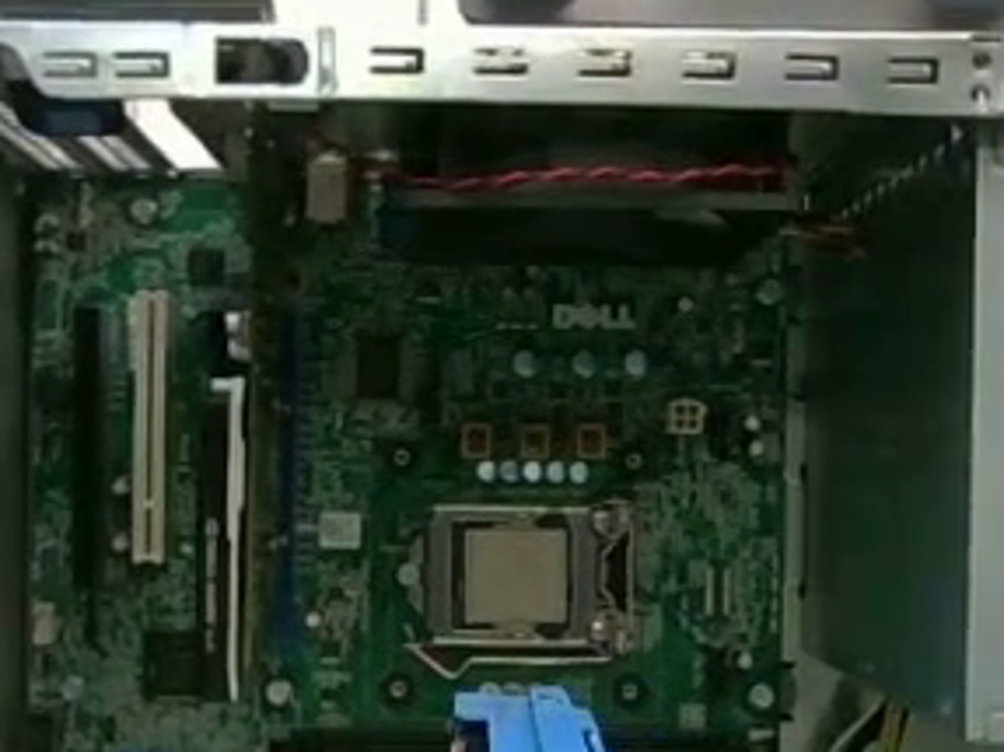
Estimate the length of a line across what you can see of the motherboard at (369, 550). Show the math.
Real span ≈ 24.3 cm
Endpoints: (33, 550), (785, 550)
Apparent span = 785 − 33 = 752 px
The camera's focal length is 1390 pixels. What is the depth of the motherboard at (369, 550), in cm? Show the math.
Depth = focal length × real span ÷ apparent span = 1390 × 24.3 ÷ 752 = 44.9 cm
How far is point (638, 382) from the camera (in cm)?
44.9
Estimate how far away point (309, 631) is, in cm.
44.7
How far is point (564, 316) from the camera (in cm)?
44.8
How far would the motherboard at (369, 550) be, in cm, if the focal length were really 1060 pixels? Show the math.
Depth = focal length × real span ÷ apparent span = 1060 × 24.3 ÷ 752 = 34.3 cm
